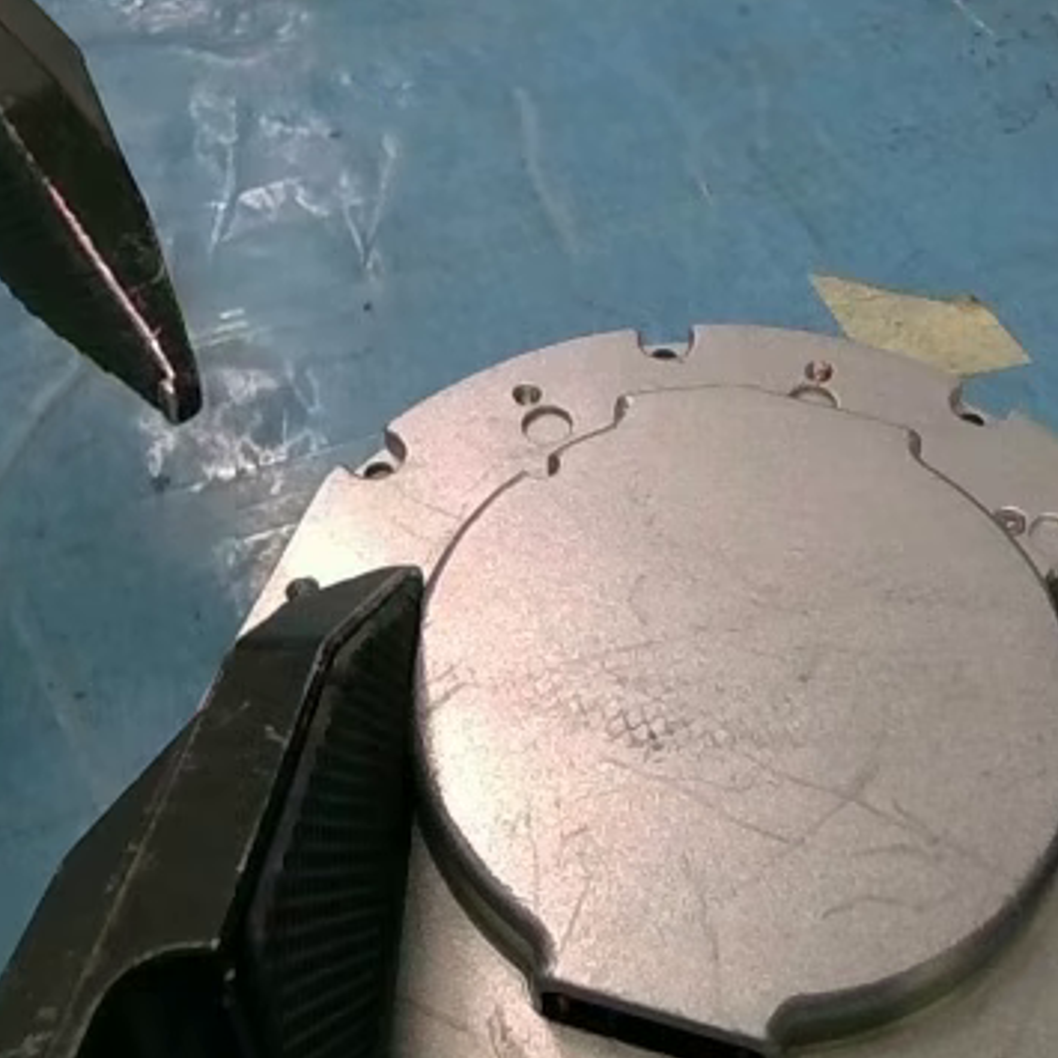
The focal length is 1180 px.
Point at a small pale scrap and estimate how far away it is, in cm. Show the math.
Location: (958, 335)
Edge pixels: (833, 315), (1018, 344)
Span in pixels = √((1018 − 833)² + (344 − 315)²) = 187 px
Physical span ≈ 2.9 cm
Depth = focal length × physical span / span in pixels = 1180 × 2.9 / 187 = 18.3 cm
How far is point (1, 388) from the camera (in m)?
0.178
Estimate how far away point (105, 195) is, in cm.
10.9
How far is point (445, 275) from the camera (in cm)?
19.5
